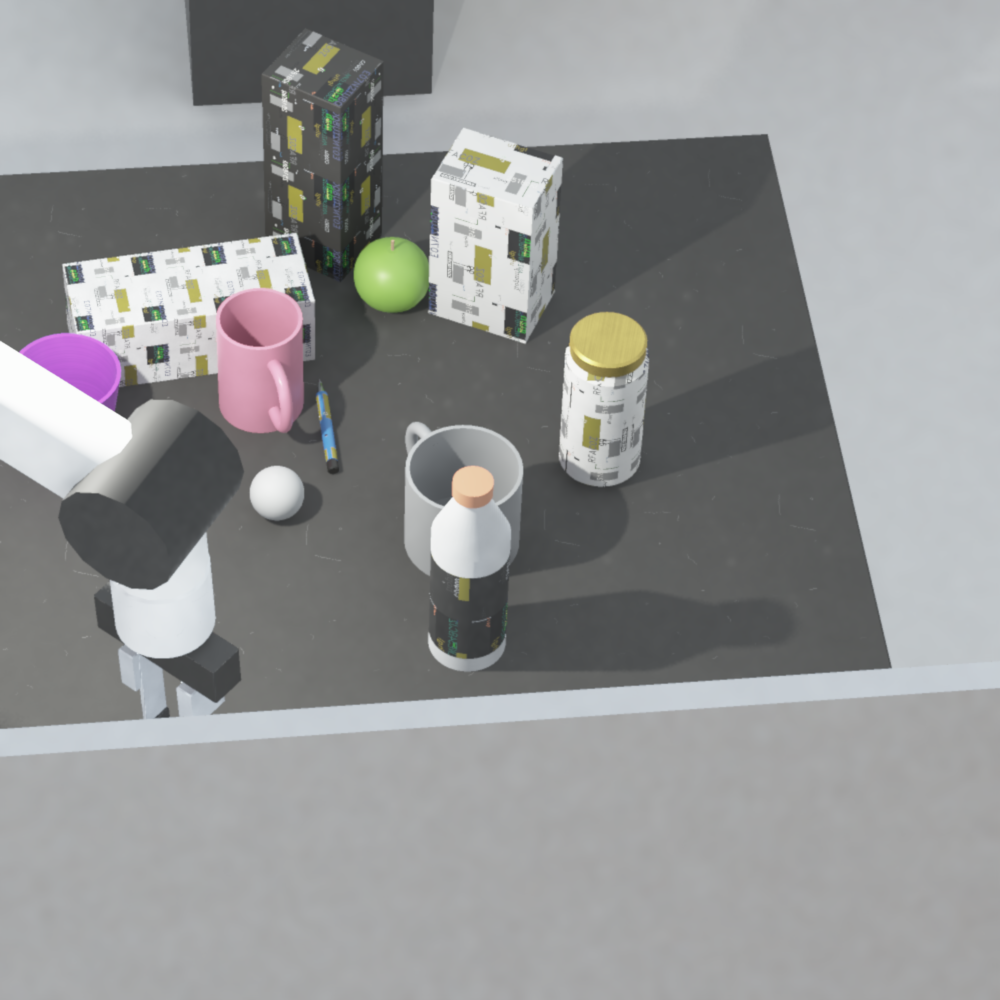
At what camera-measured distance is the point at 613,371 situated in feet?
9.21

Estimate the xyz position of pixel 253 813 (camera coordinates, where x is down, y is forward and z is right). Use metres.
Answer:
(0.186, 2.165, -0.147)

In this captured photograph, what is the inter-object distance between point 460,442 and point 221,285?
0.835ft

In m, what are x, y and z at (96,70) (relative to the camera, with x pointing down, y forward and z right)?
(-0.523, 4.435, -0.491)

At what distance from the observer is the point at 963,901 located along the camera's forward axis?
91.29 inches

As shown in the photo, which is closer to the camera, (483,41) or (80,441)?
(80,441)

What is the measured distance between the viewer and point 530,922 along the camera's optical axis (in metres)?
2.28

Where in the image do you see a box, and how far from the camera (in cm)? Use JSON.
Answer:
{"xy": [324, 150], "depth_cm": 295.0}

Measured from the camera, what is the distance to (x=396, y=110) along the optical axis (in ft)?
14.45

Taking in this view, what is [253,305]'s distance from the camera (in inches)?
114.99

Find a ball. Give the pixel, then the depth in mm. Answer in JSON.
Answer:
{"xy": [276, 493], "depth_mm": 2846}

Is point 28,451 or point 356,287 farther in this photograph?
point 356,287

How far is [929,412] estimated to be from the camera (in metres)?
4.10

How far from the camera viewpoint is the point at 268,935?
7.420 ft

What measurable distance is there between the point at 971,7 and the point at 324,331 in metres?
1.78

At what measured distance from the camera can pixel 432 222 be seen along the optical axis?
9.688ft

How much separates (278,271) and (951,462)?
50.97 inches

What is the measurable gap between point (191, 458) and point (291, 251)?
2.009 ft

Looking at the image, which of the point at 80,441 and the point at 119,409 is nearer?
the point at 80,441
